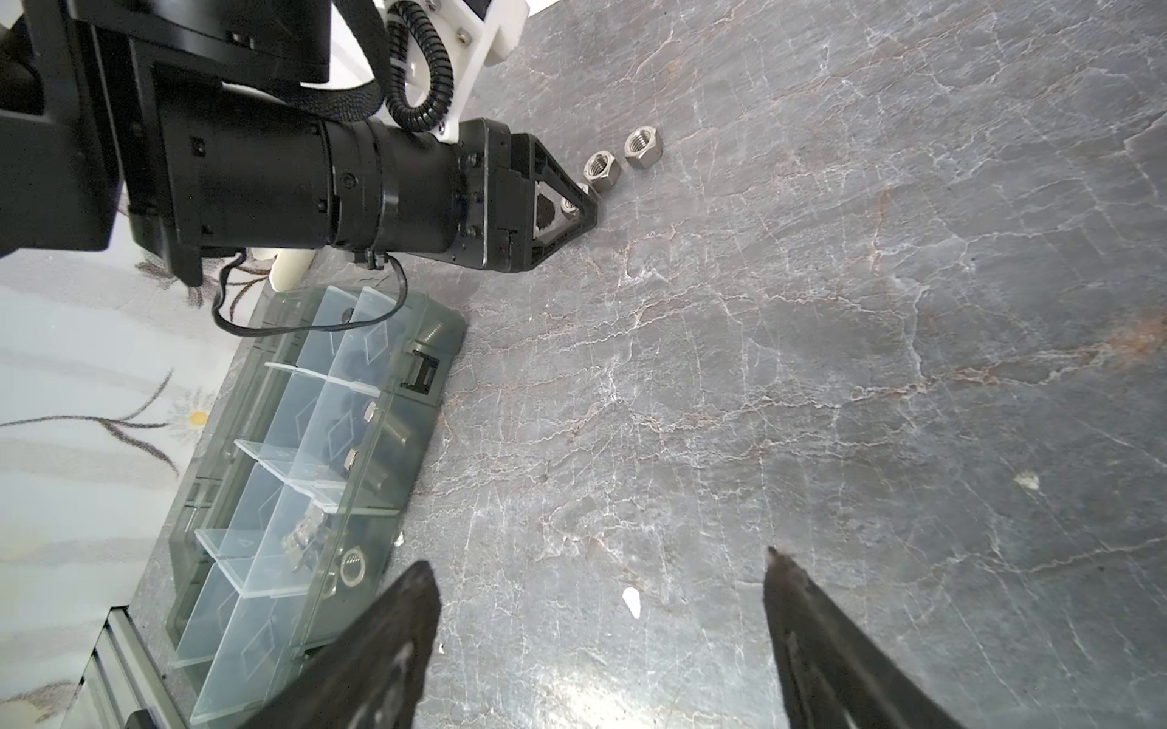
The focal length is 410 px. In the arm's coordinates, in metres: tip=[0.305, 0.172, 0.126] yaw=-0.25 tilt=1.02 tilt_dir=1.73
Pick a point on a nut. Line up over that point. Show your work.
Nut: at (642, 145)
Where the gripper would land: (734, 567)
Gap right in the picture ~ -0.024 m
Gap up in the picture ~ 0.247 m
Picture right, in the arm's axes = (cos(yaw), sin(yaw)) = (cos(-0.25), sin(-0.25)) = (0.969, -0.247)
Picture up, in the arm's axes = (-sin(yaw), cos(yaw)) = (0.247, 0.969)
Move = gap right * picture right + gap up * picture up = -0.024 * (0.969, -0.247) + 0.247 * (0.247, 0.969) = (0.038, 0.245) m
Target = tip + move = (0.305, 0.172) + (0.038, 0.245) = (0.343, 0.417) m
Length of the move = sqrt(0.038**2 + 0.245**2) = 0.248 m
Lined up before moving (within 0.02 m)? 0.248 >= 0.02, so no
